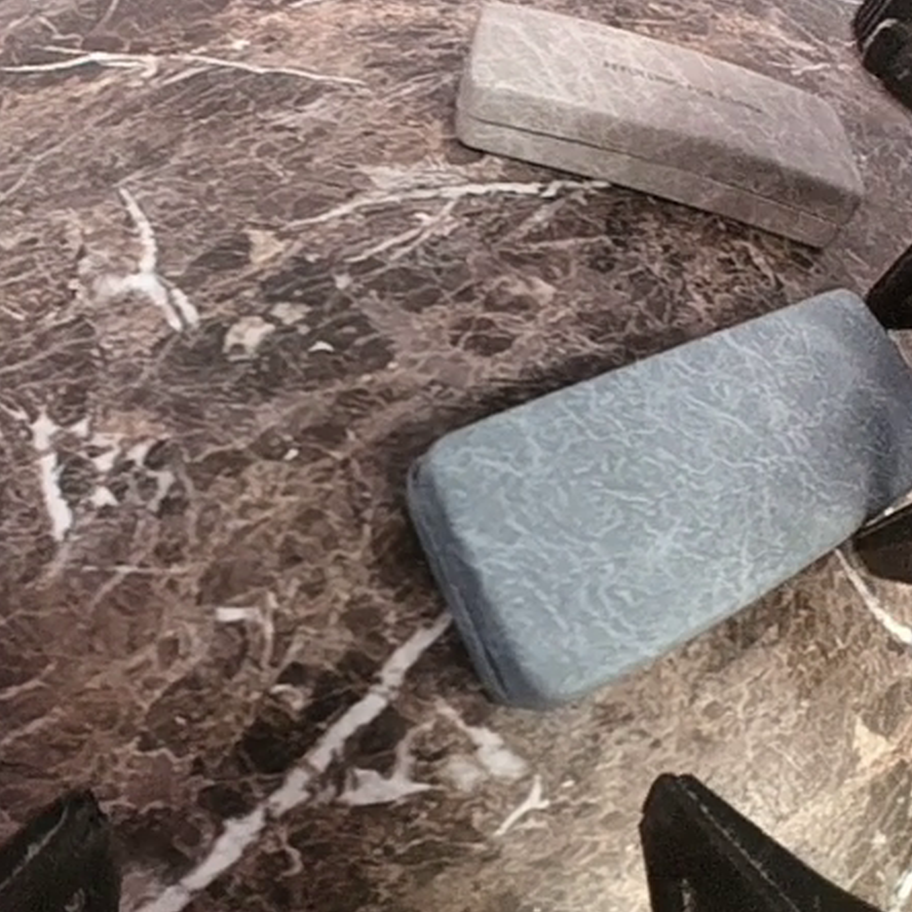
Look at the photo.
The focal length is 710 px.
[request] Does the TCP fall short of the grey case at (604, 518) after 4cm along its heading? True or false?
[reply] true
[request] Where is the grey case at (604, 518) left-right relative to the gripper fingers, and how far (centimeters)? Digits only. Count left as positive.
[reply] -4.9
